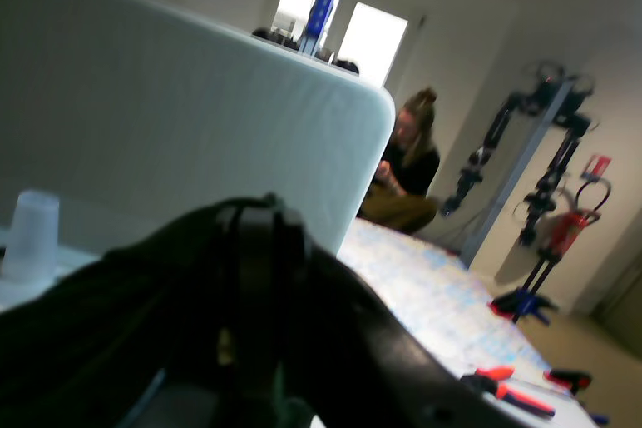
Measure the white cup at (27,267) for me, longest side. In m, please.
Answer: Approximately 0.144 meters.
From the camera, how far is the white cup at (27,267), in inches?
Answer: Approximately 28.2 inches.
